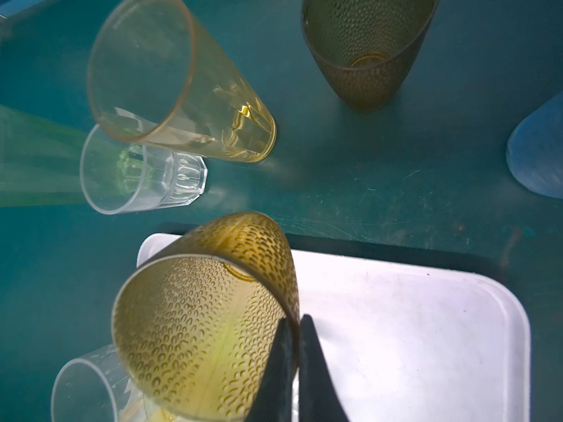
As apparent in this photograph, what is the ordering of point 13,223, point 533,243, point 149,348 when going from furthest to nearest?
point 13,223 > point 533,243 > point 149,348

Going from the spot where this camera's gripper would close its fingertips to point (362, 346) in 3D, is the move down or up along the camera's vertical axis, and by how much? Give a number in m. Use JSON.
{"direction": "down", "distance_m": 0.067}

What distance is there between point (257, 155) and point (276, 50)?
0.112 m

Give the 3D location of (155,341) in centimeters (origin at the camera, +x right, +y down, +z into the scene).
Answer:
(-5.7, 5.5, 11.2)

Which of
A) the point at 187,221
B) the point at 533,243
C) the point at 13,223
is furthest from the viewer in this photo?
the point at 13,223

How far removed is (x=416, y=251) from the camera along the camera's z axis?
7.97 inches

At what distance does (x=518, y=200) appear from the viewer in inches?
7.02

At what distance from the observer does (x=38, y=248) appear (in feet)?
1.287

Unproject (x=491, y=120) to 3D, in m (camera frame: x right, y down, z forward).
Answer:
(0.170, -0.068, 0.184)

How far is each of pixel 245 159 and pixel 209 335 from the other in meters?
0.148

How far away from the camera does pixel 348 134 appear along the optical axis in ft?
0.732

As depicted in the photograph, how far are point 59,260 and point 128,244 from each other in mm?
145

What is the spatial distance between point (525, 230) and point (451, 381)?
12.5cm

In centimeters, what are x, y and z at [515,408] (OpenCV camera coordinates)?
(17.4, 13.7, 17.7)

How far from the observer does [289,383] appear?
0.068 m

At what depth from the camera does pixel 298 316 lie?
9.3 cm

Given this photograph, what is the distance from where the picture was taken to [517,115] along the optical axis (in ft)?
0.585

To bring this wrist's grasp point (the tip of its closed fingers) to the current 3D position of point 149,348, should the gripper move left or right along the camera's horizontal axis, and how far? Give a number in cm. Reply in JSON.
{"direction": "left", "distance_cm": 6.2}

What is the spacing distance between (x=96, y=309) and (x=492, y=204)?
47.2 cm

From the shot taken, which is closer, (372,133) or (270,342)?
(270,342)

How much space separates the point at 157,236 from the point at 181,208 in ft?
0.138

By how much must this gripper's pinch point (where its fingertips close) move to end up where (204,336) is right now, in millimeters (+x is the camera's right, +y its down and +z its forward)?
(-43, 13, 28)

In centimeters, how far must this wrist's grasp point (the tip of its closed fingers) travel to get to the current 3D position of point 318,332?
15.0

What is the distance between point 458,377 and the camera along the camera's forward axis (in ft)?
0.625

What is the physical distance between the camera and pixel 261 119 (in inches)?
8.18

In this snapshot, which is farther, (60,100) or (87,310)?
(60,100)
